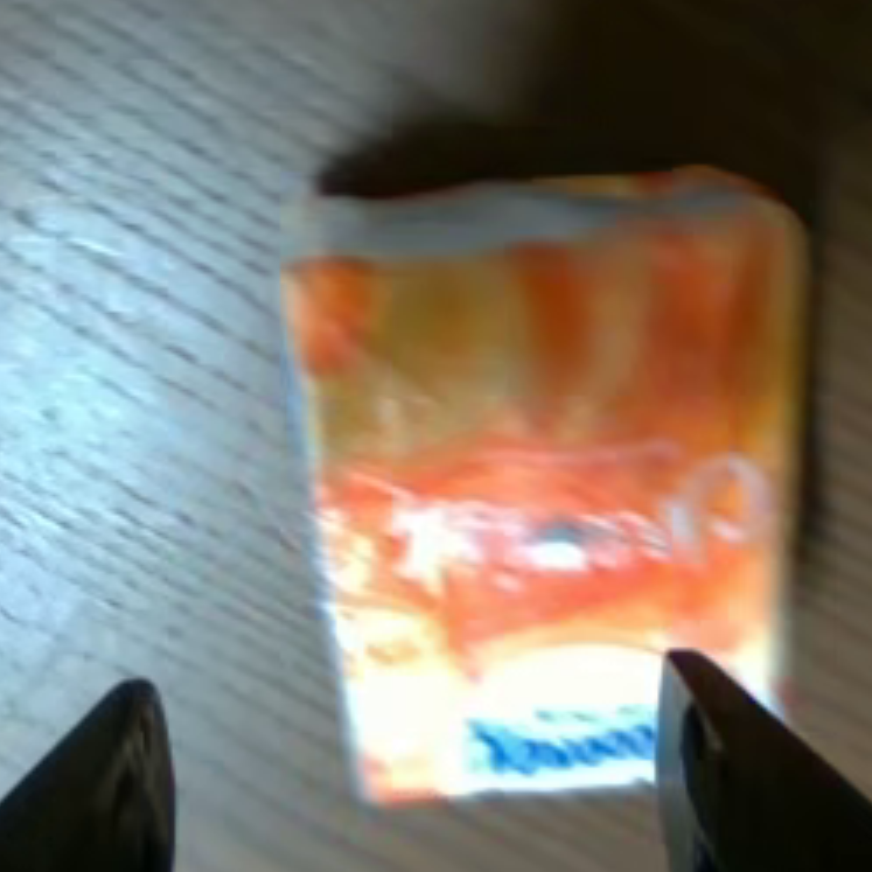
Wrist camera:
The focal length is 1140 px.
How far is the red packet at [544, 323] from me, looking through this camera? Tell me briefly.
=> The red packet at [544, 323] has a depth from the camera of 12 centimeters.
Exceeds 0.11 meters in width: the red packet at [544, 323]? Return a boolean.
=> false
